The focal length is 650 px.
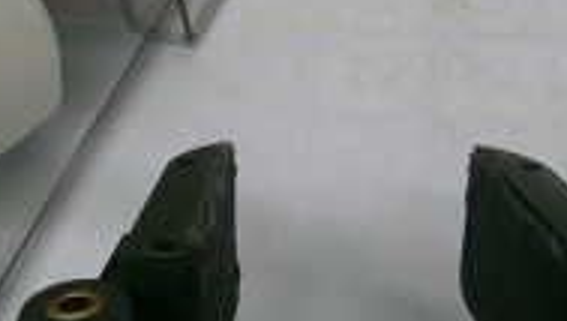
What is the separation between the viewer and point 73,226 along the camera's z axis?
0.136 metres

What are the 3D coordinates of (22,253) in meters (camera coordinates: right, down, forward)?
(-0.053, 0.019, 0.134)

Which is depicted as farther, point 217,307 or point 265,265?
point 265,265

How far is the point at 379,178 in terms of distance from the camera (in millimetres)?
137

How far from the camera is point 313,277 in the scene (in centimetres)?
12.5

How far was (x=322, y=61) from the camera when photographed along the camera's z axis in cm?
15.8

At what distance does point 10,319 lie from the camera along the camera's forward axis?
0.126 meters

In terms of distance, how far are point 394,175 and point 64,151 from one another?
0.074 metres

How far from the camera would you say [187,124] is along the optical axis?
15.0 cm

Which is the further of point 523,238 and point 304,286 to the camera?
point 304,286

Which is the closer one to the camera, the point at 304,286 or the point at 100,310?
the point at 100,310

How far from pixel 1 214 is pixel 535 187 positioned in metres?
0.109

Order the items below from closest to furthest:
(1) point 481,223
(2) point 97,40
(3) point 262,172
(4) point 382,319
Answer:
(1) point 481,223 → (4) point 382,319 → (3) point 262,172 → (2) point 97,40

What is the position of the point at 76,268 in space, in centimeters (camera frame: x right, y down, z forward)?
(-4.0, 2.1, 12.7)

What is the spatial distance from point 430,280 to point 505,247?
4.1 cm

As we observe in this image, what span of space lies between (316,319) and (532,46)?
86 mm

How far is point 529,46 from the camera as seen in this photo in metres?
0.155

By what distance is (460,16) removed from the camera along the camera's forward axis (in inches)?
6.44

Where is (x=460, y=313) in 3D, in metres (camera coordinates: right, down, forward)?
(0.032, 0.028, 0.118)

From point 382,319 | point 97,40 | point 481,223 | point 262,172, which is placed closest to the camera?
point 481,223

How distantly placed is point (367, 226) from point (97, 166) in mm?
61

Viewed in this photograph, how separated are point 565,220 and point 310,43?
0.098 m

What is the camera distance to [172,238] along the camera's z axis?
7.4 centimetres
